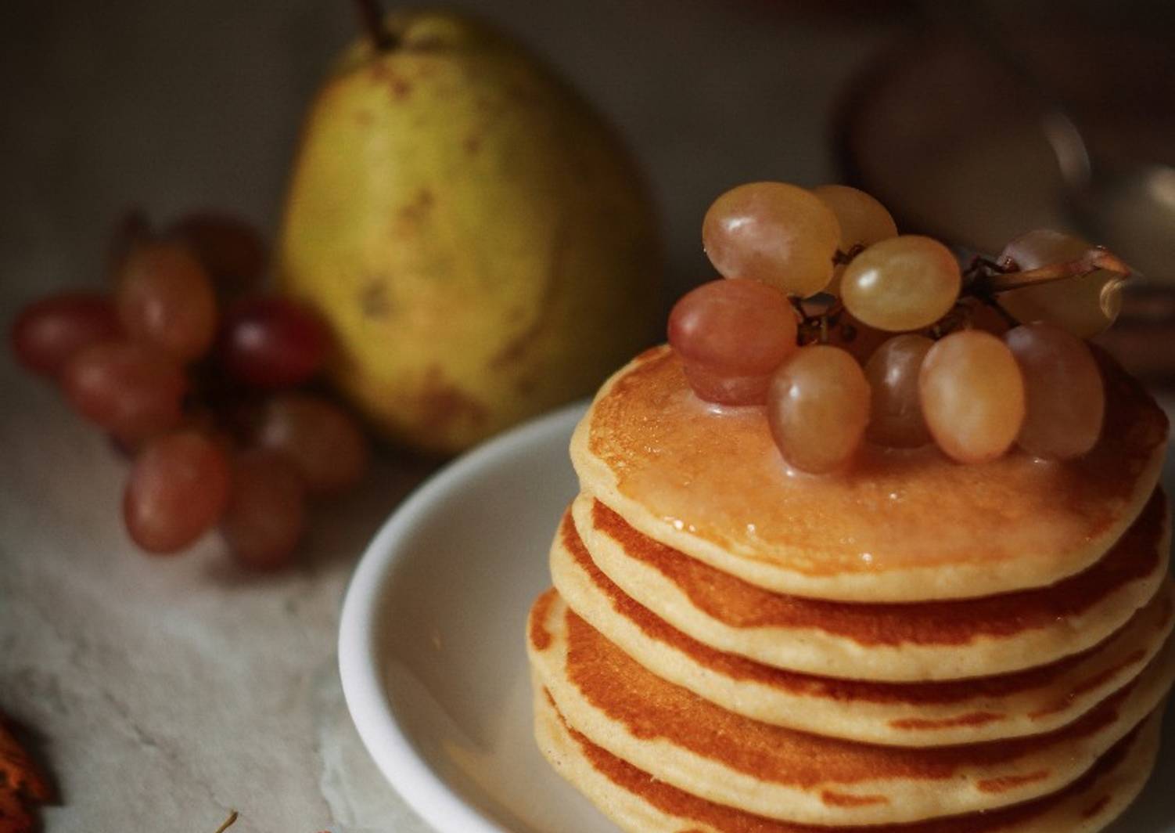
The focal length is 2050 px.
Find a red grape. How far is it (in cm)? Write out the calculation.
Position in the image: (1058, 392)
Opposite edges: (1041, 322), (1072, 458)
Span in the image = sqrt((1072 - 1041)^2 + (458 - 322)^2) = 139 px
Actual span: about 2.3 cm
Depth = focal length * actual span / span in the image = 2050 * 2.3 / 139 = 33.9 cm
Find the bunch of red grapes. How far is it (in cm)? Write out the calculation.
Position in the image: (891, 334)
Opposite edges: (690, 292), (1099, 376)
Span in the image = sqrt((1099 - 690)^2 + (376 - 292)^2) = 418 px
Actual span: about 6.9 cm
Depth = focal length * actual span / span in the image = 2050 * 6.9 / 418 = 33.8 cm
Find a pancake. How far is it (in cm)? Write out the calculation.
Position in the image: (882, 622)
Opposite edges: (596, 561), (1127, 618)
Span in the image = sqrt((1127 - 596)^2 + (618 - 561)^2) = 534 px
Actual span: about 8.6 cm
Depth = focal length * actual span / span in the image = 2050 * 8.6 / 534 = 33.0 cm
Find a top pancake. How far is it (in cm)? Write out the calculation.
Position in the image: (858, 506)
Opposite edges: (576, 468), (1130, 520)
Span in the image = sqrt((1130 - 576)^2 + (520 - 468)^2) = 556 px
Actual span: about 9.2 cm
Depth = focal length * actual span / span in the image = 2050 * 9.2 / 556 = 33.9 cm
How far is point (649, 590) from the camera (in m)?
0.34
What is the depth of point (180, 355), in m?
0.47
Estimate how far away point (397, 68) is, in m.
0.47
